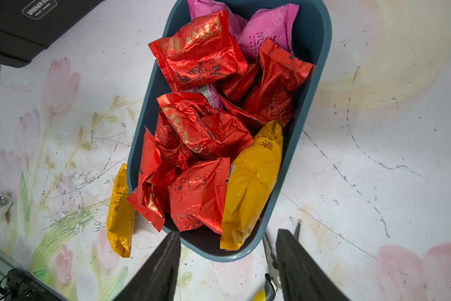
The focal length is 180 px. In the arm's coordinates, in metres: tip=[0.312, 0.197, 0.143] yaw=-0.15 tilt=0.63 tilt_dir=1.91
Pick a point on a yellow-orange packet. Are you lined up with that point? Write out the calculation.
Yellow-orange packet: pixel (252, 181)
Where the gripper would land if it went straight down: (238, 226)
Offset right in the image ≈ 0.008 m
Offset up in the image ≈ 0.026 m
Image right, in the arm's axes = (cos(yaw), sin(yaw)) = (cos(-0.15), sin(-0.15)) = (0.989, -0.149)
Image up, in the arm's axes = (-sin(yaw), cos(yaw)) = (0.149, 0.989)
Move = offset right × image right + offset up × image up = 0.008 × (0.989, -0.149) + 0.026 × (0.149, 0.989) = (0.012, 0.025) m
Target = tip + move = (0.312, 0.197) + (0.012, 0.025) = (0.324, 0.222) m
Distance to move = √(0.012² + 0.025²) = 0.028 m
Lined up (within 0.02 m)? 0.028 ≥ 0.02, so no
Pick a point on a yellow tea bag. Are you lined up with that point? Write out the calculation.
Yellow tea bag: pixel (119, 209)
Where the gripper would land if it went straight down: (238, 226)
Offset right in the image ≈ -0.179 m
Offset up in the image ≈ -0.023 m, ignoring height (the point only appears above the landing spot because of the viewpoint)
Image right, in the arm's axes = (cos(yaw), sin(yaw)) = (cos(-0.15), sin(-0.15)) = (0.989, -0.149)
Image up, in the arm's axes = (-sin(yaw), cos(yaw)) = (0.149, 0.989)
Move = offset right × image right + offset up × image up = -0.179 × (0.989, -0.149) + (-0.023) × (0.149, 0.989) = (-0.180, 0.004) m
Target = tip + move = (0.312, 0.197) + (-0.180, 0.004) = (0.132, 0.201) m
Distance to move = √((-0.180)² + 0.004²) = 0.180 m
Lined up (within 0.02 m)? 0.180 ≥ 0.02, so no
